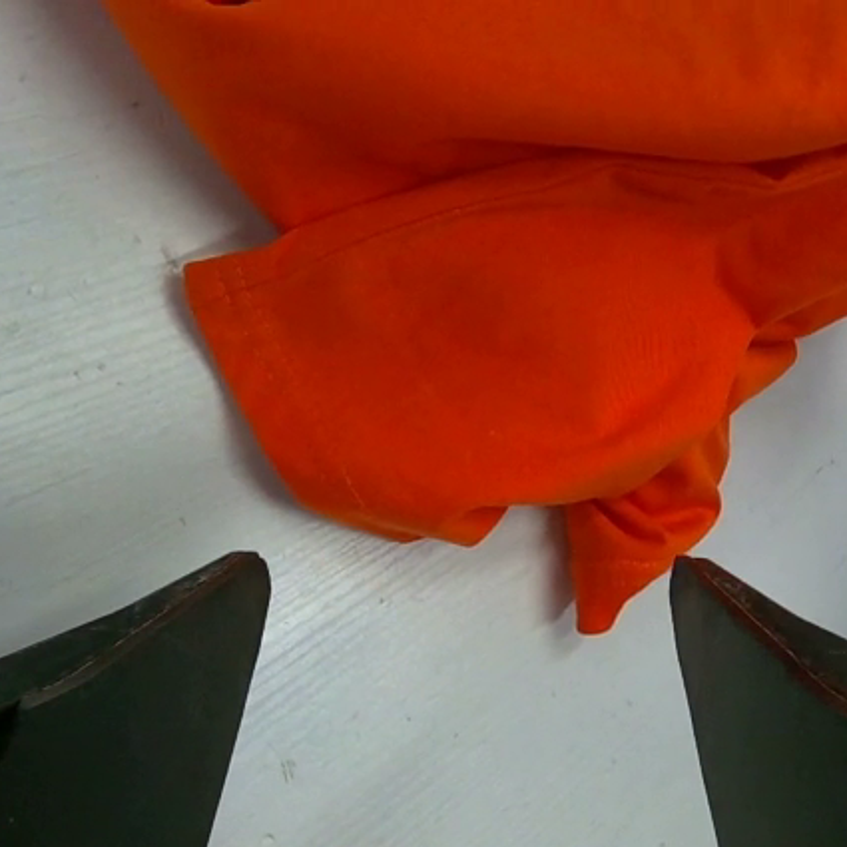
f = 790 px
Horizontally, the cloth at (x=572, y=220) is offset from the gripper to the right.
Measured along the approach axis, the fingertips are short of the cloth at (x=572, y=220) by 0.129 meters.
